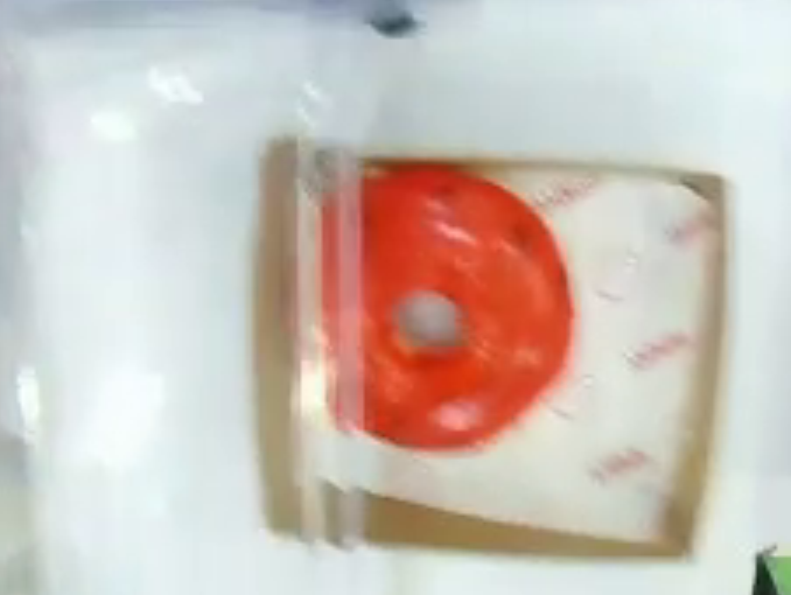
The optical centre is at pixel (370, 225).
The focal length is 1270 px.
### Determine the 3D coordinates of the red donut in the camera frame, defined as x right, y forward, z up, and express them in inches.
[1.1, 15.3, -1.3]

